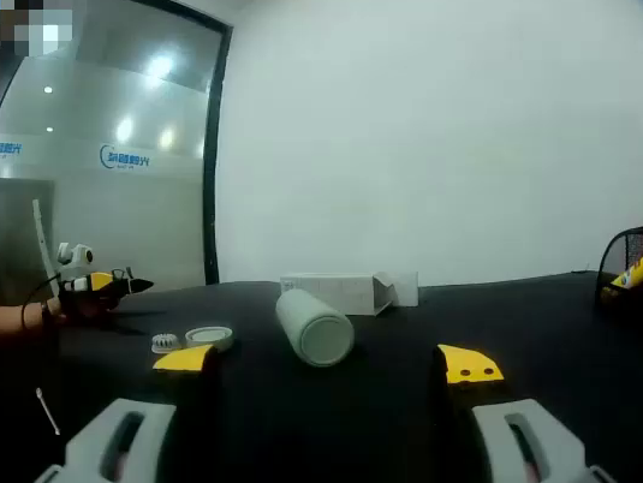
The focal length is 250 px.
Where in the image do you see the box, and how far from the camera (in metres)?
[349, 292], 0.413 metres

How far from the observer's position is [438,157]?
563 mm

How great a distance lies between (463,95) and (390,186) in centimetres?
33.0

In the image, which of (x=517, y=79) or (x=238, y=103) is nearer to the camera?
(x=517, y=79)

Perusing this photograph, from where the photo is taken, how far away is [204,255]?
44.16 inches

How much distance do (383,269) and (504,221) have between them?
0.337 m

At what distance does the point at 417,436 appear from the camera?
0.106 m

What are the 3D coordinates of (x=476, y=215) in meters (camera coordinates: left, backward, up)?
(-0.362, -0.514, 0.058)

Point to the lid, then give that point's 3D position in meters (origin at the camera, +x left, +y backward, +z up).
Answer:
(208, 334), at (0.142, -0.282, -0.118)

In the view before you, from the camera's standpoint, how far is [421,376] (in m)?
0.182

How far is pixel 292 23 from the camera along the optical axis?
33.66 inches

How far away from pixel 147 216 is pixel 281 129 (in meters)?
0.675

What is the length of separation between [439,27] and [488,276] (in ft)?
2.446

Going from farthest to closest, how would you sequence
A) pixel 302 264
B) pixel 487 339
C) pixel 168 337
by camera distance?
pixel 302 264 > pixel 168 337 > pixel 487 339

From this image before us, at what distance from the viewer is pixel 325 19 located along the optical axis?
75.2cm

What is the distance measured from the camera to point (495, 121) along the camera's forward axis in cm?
46.3

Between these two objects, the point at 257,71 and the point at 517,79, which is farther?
the point at 257,71

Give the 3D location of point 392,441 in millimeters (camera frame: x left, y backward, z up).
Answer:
(-40, -109, -116)

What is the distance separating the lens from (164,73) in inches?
35.18
